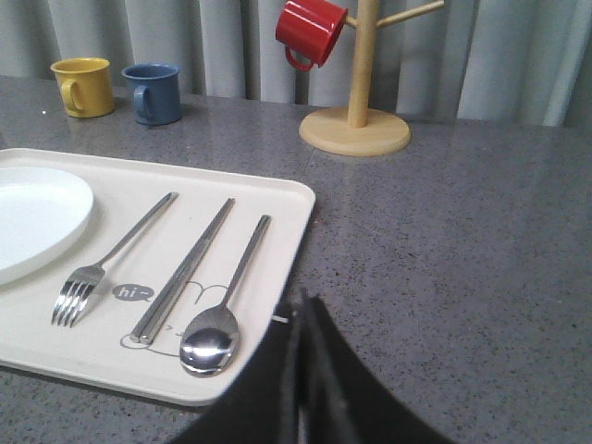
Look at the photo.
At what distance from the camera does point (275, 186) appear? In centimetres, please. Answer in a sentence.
Along the camera's viewing axis, point (275, 186) is 47.7 centimetres out.

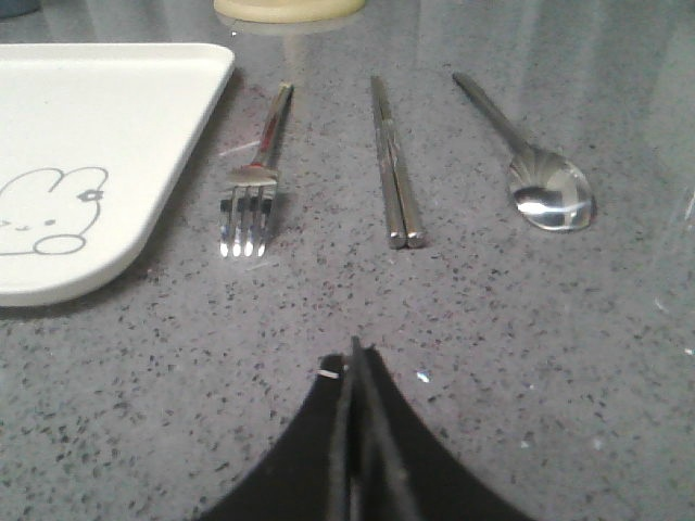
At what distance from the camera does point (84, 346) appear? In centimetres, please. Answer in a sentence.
Along the camera's viewing axis, point (84, 346) is 17.9 centimetres out.

